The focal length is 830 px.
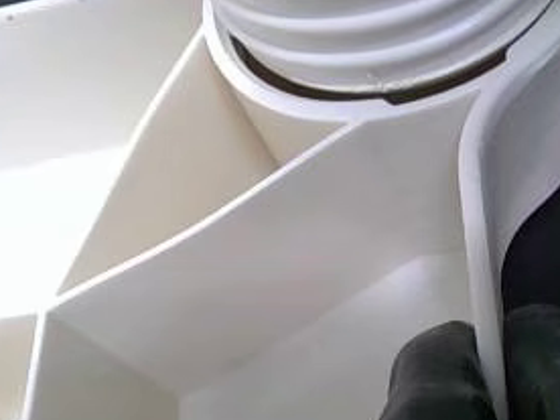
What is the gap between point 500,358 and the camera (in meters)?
0.078

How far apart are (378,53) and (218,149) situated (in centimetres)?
5.0

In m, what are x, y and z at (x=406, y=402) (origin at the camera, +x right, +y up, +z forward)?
(0.011, -0.017, 0.071)

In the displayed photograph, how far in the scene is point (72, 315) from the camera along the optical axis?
0.430ft

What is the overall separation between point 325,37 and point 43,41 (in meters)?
0.078

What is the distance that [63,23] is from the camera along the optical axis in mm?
158

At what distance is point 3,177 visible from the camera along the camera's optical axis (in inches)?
7.82

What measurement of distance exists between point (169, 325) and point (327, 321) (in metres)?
0.026

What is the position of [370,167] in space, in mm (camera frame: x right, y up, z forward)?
(13, 6, 113)

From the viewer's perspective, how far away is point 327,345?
0.460 feet

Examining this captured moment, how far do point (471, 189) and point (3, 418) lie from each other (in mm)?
109

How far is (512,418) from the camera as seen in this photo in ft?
0.236

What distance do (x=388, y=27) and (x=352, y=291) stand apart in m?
0.056

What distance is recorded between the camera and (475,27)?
97mm

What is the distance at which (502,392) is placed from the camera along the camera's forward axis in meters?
0.075

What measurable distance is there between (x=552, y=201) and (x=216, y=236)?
55mm

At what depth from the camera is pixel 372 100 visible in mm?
106

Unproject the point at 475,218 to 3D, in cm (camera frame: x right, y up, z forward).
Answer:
(2.3, -0.1, 9.5)
